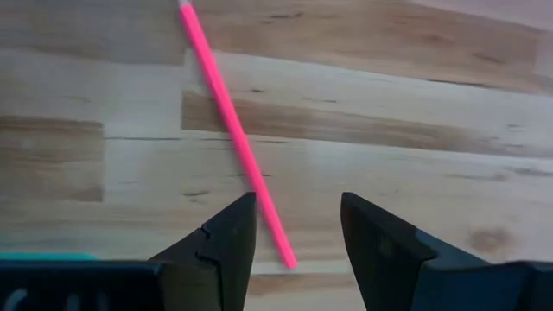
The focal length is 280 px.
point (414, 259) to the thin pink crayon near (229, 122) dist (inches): 4.8
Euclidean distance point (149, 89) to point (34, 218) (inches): 3.8
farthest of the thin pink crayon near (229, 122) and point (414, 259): thin pink crayon near (229, 122)
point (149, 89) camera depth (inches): 6.0
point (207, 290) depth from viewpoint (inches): 2.1
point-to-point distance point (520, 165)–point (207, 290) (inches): 9.7
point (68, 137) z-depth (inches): 5.9
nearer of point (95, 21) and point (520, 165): point (95, 21)
